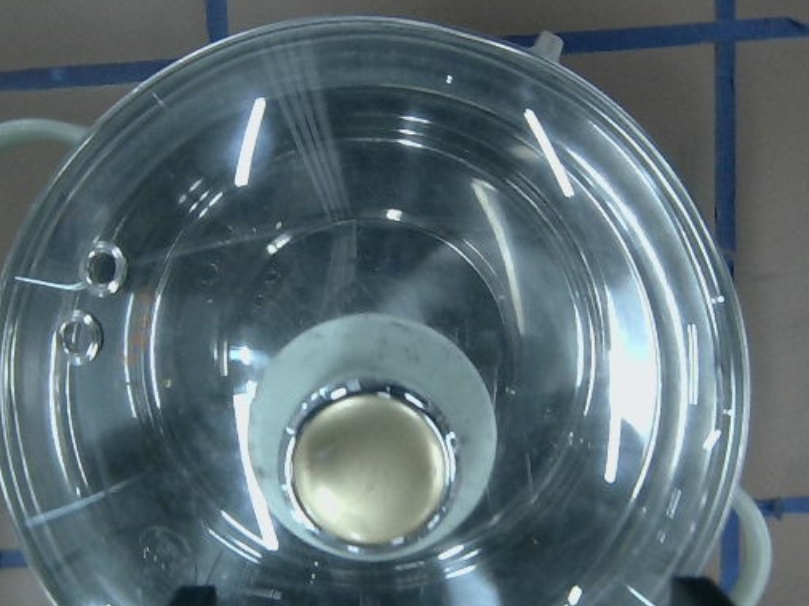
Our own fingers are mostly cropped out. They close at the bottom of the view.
- Which direction, up or down in its own view, must the hand go to point right at the lid?
- Up
- Along the gripper's pointing direction, how far is the fingertip plane from the lid? Measure in metres.
- 0.043 metres
- In this wrist-cam shot, is the lid right of the fingers?
- Nope
